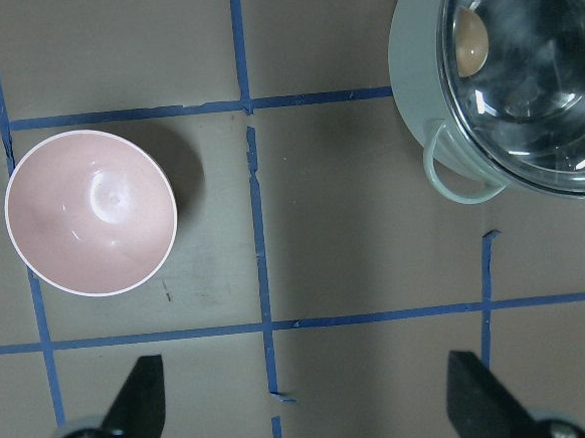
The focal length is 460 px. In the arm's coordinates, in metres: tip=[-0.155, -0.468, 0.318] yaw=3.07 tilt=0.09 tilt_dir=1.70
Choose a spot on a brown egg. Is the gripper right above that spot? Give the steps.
Brown egg: at (471, 38)
Going straight down, the gripper lands at: (272, 194)
Offset right in the picture ≈ 0.165 m
Offset up in the picture ≈ 0.143 m
Picture right, in the arm's axes = (cos(yaw), sin(yaw)) = (cos(3.07), sin(3.07)) = (-0.997, 0.072)
Picture up, in the arm's axes = (-sin(yaw), cos(yaw)) = (-0.072, -0.997)
Move = offset right × picture right + offset up × picture up = 0.165 × (-0.997, 0.072) + 0.143 × (-0.072, -0.997) = (-0.175, -0.131) m
New position = tip + move = (-0.155, -0.468) + (-0.175, -0.131) = (-0.330, -0.599) m
Distance to move = √((-0.175)² + (-0.131)²) = 0.219 m
Lined up (within 0.02 m)? 0.219 ≥ 0.02, so no
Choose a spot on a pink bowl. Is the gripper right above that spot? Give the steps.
Pink bowl: at (89, 206)
Going straight down, the gripper lands at: (272, 194)
Offset right in the picture ≈ -0.183 m
Offset up in the picture ≈ -0.008 m
Picture right, in the arm's axes = (cos(yaw), sin(yaw)) = (cos(3.07), sin(3.07)) = (-0.997, 0.072)
Picture up, in the arm's axes = (-sin(yaw), cos(yaw)) = (-0.072, -0.997)
Move = offset right × picture right + offset up × picture up = -0.183 × (-0.997, 0.072) + (-0.008) × (-0.072, -0.997) = (0.183, -0.005) m
New position = tip + move = (-0.155, -0.468) + (0.183, -0.005) = (0.028, -0.473) m
Distance to move = √(0.183² + (-0.005)²) = 0.183 m
Lined up (within 0.02 m)? 0.183 ≥ 0.02, so no
